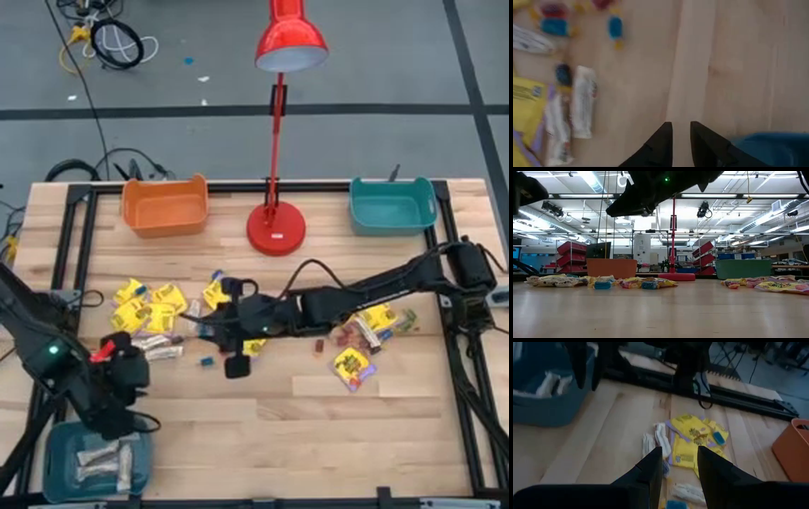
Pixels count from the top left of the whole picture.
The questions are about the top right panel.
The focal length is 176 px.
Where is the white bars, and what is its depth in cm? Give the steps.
Pixel: (585, 106)
Endpoints: (579, 138), (586, 67)
Apparent size = sqrt((586 - 579)^2 + (138 - 67)^2) = 71 px
Actual size ≈ 8.4 cm
Distance = focal length * actual size / apparent size = 176 * 8.4 / 71 = 20.8 cm
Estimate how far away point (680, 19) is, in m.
0.235
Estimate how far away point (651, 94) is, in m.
0.222
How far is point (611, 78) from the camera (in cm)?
22.0
